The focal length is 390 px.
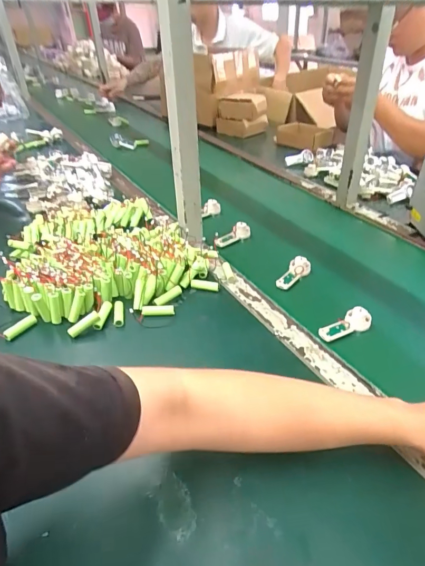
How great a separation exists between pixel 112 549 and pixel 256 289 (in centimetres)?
46.5

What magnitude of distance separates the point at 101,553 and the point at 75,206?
2.579ft

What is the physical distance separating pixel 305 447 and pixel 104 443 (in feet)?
0.660

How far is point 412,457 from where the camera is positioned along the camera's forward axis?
39.7 centimetres

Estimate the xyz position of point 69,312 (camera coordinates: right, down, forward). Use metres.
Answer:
(-0.219, 0.049, 0.618)

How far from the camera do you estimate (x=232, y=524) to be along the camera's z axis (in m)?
0.353

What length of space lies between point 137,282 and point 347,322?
34.1 centimetres

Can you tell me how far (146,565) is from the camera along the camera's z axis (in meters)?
0.324

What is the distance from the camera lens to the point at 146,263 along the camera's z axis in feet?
2.157

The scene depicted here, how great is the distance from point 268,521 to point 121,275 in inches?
17.02

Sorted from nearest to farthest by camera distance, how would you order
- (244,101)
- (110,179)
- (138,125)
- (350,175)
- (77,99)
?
(350,175)
(110,179)
(244,101)
(138,125)
(77,99)

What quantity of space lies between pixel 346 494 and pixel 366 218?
0.735 metres

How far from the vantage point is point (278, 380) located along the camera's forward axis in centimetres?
38.5

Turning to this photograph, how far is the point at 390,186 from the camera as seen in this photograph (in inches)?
41.95

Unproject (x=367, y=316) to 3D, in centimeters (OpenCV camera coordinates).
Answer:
(24.5, 5.4, 59.2)

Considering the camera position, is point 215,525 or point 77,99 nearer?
point 215,525

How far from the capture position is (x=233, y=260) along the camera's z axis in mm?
812

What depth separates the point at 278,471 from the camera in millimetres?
405

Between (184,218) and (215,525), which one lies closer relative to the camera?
(215,525)

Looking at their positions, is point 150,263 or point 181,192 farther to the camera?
point 181,192

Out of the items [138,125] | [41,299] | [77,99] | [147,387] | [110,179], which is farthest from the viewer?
[77,99]

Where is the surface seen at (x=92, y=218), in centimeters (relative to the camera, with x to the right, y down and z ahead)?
(-25.4, -13.1, 87.5)

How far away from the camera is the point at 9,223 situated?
101.2 cm
